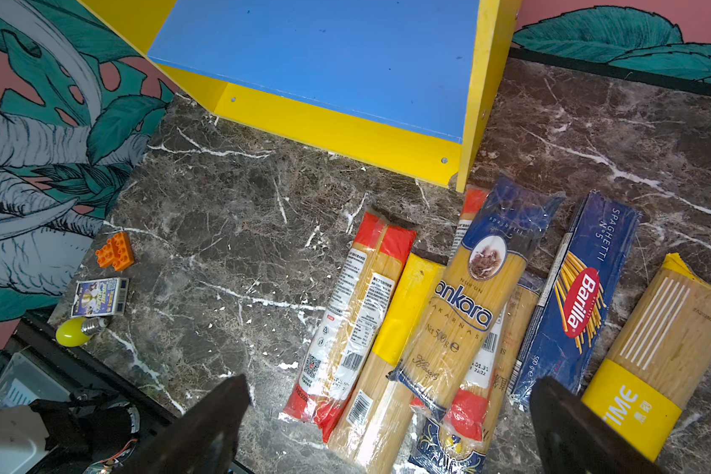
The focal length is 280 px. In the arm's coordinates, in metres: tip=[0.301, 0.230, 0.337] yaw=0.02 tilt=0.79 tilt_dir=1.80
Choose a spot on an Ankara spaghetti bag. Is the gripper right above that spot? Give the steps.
Ankara spaghetti bag: at (472, 309)
Spot straight below the gripper: (428, 342)
Offset right in the picture ≈ 0.052 m
Offset up in the picture ≈ 0.033 m
Picture right, in the arm's axes = (cos(yaw), sin(yaw)) = (cos(0.02), sin(0.02)) = (1.000, 0.020)
Picture up, in the arm's axes = (-sin(yaw), cos(yaw)) = (-0.020, 1.000)
Move = offset right × picture right + offset up × picture up = 0.052 × (1.000, 0.020) + 0.033 × (-0.020, 1.000) = (0.051, 0.034) m
New position = tip + move = (0.301, 0.230) + (0.051, 0.034) = (0.352, 0.264) m
Length of the move = √(0.051² + 0.034²) = 0.061 m
Lined up (within 0.02 m)? 0.061 ≥ 0.02, so no
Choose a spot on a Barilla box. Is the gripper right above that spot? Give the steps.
Barilla box: at (578, 301)
Spot straight below the gripper: (428, 342)
Offset right in the picture ≈ 0.177 m
Offset up in the picture ≈ 0.042 m
Picture right, in the arm's axes = (cos(yaw), sin(yaw)) = (cos(0.02), sin(0.02)) = (1.000, 0.020)
Picture up, in the arm's axes = (-sin(yaw), cos(yaw)) = (-0.020, 1.000)
Move = offset right × picture right + offset up × picture up = 0.177 × (1.000, 0.020) + 0.042 × (-0.020, 1.000) = (0.176, 0.046) m
New position = tip + move = (0.301, 0.230) + (0.176, 0.046) = (0.477, 0.276) m
Length of the move = √(0.176² + 0.046²) = 0.182 m
Lined up (within 0.02 m)? 0.182 ≥ 0.02, so no
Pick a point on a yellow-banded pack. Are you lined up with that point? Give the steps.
Yellow-banded pack: at (661, 344)
Spot straight below the gripper: (428, 342)
Offset right in the picture ≈ 0.265 m
Offset up in the picture ≈ -0.003 m
Picture right, in the arm's axes = (cos(yaw), sin(yaw)) = (cos(0.02), sin(0.02)) = (1.000, 0.020)
Picture up, in the arm's axes = (-sin(yaw), cos(yaw)) = (-0.020, 1.000)
Move = offset right × picture right + offset up × picture up = 0.265 × (1.000, 0.020) + (-0.003) × (-0.020, 1.000) = (0.265, 0.002) m
New position = tip + move = (0.301, 0.230) + (0.265, 0.002) = (0.566, 0.232) m
Length of the move = √(0.265² + 0.002²) = 0.265 m
Lined up (within 0.02 m)? 0.265 ≥ 0.02, so no
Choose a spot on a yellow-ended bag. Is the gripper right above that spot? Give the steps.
Yellow-ended bag: at (409, 314)
Spot straight below the gripper: (428, 342)
Offset right in the picture ≈ -0.027 m
Offset up in the picture ≈ 0.032 m
Picture right, in the arm's axes = (cos(yaw), sin(yaw)) = (cos(0.02), sin(0.02)) = (1.000, 0.020)
Picture up, in the arm's axes = (-sin(yaw), cos(yaw)) = (-0.020, 1.000)
Move = offset right × picture right + offset up × picture up = -0.027 × (1.000, 0.020) + 0.032 × (-0.020, 1.000) = (-0.028, 0.031) m
New position = tip + move = (0.301, 0.230) + (-0.028, 0.031) = (0.273, 0.261) m
Length of the move = √((-0.028)² + 0.031²) = 0.042 m
Lined up (within 0.02 m)? 0.042 ≥ 0.02, so no
